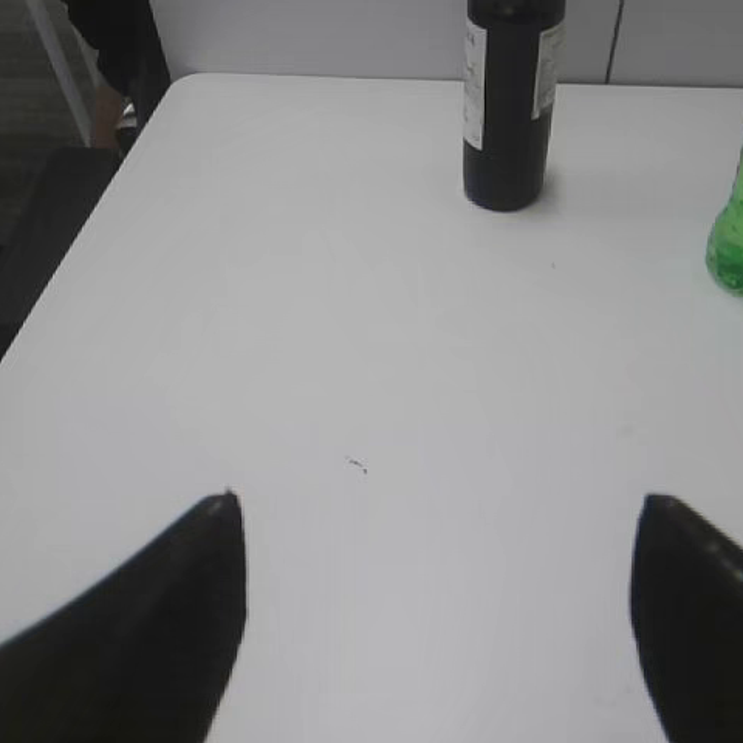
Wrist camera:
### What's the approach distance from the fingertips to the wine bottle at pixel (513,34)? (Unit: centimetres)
I'd say 36.7 cm.

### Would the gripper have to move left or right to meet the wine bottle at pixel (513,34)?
Easy: right.

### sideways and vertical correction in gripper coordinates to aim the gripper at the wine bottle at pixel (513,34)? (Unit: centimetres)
Move 4.7 cm right and 8.8 cm up.

